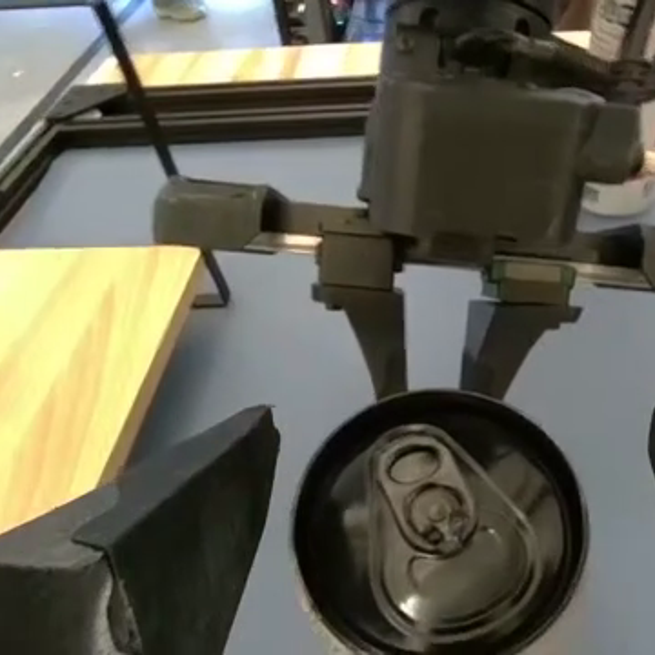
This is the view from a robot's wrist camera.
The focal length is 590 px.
Sliding the camera sideways to centre the Coke can at 624,199, which way should it move, left or right?
Right.
Swiping the Coke can at 624,199 away from the gripper: left or right, from the camera's view?
Right.
